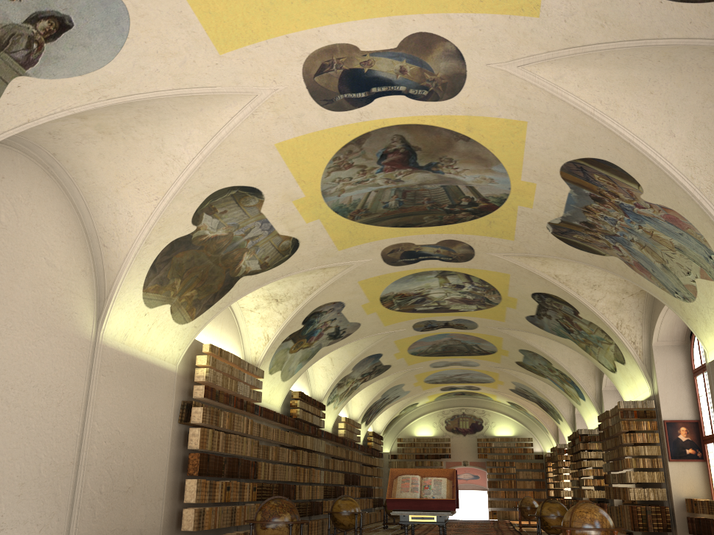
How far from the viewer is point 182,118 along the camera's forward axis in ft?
33.3

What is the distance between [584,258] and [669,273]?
7.81ft

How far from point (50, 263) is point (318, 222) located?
5709 mm

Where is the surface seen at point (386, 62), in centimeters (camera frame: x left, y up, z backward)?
(-42, 300, -956)

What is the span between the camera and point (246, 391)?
1732 cm

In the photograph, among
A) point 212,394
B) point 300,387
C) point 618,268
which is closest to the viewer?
point 618,268

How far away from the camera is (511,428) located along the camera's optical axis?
41.4 meters

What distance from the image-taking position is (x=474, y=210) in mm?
14257

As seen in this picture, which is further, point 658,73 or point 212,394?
point 212,394

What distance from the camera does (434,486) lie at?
11965 millimetres

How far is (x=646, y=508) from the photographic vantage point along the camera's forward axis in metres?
15.8

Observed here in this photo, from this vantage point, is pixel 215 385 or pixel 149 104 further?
pixel 215 385

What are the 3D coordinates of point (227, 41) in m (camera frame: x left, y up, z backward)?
(1.73, 3.02, -8.76)

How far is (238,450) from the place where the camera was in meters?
16.6

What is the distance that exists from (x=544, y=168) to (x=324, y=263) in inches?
260

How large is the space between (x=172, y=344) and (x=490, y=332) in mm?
13974

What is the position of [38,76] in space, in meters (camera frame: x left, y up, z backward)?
(3.88, 2.33, -7.97)

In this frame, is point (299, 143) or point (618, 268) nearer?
point (299, 143)

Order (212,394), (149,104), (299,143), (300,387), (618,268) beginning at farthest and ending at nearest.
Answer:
(300,387) > (212,394) > (618,268) > (299,143) > (149,104)

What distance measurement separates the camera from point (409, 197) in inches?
548

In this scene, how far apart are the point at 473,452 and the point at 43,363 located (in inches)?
1379

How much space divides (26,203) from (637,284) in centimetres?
1182

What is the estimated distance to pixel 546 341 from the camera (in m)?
23.9
